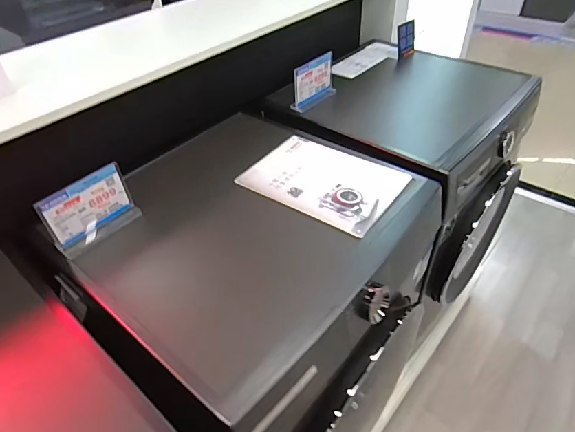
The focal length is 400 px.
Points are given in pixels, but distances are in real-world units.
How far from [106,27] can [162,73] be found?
471mm

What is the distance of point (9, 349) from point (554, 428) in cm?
162.9

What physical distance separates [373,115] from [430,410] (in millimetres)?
1061

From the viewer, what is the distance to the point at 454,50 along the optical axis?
215.2cm

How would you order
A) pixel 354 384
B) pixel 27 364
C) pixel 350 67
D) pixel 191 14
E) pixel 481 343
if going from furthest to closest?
pixel 481 343, pixel 191 14, pixel 350 67, pixel 27 364, pixel 354 384

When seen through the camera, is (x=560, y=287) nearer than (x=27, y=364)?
No

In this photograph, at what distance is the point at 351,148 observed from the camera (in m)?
0.929

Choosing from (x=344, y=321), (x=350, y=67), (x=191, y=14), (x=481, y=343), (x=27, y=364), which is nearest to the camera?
(x=344, y=321)

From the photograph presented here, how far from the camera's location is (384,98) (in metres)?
1.452

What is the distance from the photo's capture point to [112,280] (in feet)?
3.152

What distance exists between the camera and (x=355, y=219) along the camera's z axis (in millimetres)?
733

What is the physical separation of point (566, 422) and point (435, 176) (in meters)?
1.156

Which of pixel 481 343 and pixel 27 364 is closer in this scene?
pixel 27 364

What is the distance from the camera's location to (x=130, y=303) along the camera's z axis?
98.8cm

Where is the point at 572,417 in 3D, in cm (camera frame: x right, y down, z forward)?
(98.5, 69.7, 138.0)

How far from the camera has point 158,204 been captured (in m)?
1.008

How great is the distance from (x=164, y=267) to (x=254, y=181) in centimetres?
37.7

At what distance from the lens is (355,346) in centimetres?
66.3

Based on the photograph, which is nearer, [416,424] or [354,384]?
[354,384]

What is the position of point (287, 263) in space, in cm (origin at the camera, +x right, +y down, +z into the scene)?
(-0.1, 13.1, 110.8)

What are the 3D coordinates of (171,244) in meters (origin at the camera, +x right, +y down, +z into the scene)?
(-0.300, 0.074, 1.034)

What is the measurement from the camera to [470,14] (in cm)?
208.8

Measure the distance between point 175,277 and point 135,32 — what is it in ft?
2.632
